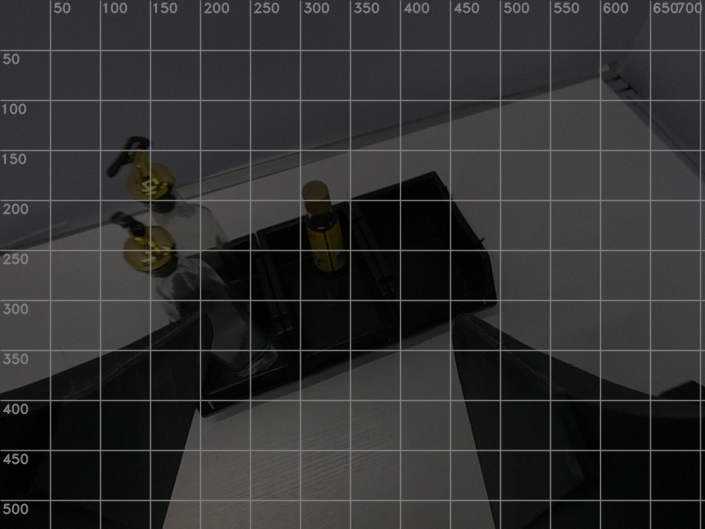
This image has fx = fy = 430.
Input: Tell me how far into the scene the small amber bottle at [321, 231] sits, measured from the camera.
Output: around 0.490m
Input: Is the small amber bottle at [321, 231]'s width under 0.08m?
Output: yes
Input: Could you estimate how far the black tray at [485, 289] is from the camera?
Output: around 0.502m
